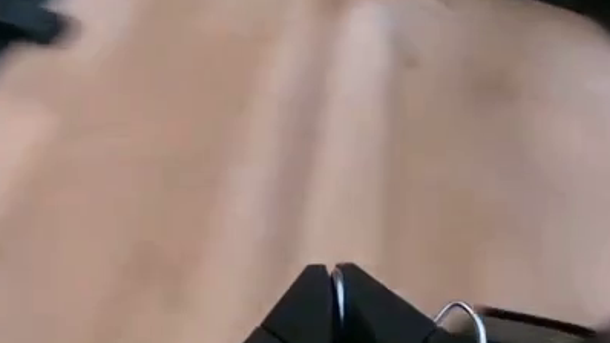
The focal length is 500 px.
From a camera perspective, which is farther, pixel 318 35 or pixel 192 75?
pixel 318 35

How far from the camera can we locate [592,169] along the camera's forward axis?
338 millimetres

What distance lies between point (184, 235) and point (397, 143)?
14.3 centimetres

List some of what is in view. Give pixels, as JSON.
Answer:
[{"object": "binder clip", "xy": [462, 323]}]

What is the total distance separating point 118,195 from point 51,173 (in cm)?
3.3

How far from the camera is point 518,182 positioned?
1.019ft

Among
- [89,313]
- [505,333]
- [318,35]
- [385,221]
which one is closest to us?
[89,313]

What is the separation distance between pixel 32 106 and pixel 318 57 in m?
0.18

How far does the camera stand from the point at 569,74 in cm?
40.3

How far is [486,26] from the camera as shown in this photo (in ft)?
1.36

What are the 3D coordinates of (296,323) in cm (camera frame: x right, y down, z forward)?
(-0.1, 2.3, 7.4)

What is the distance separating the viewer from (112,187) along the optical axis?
0.763 feet

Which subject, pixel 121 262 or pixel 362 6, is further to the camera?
pixel 362 6

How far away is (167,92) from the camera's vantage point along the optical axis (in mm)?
280

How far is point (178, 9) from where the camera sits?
1.071 feet

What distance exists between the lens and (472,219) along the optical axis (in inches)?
11.09

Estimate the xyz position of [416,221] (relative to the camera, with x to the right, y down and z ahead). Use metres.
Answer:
(0.059, 0.027, 0.270)

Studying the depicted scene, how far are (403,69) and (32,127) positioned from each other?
0.774 ft
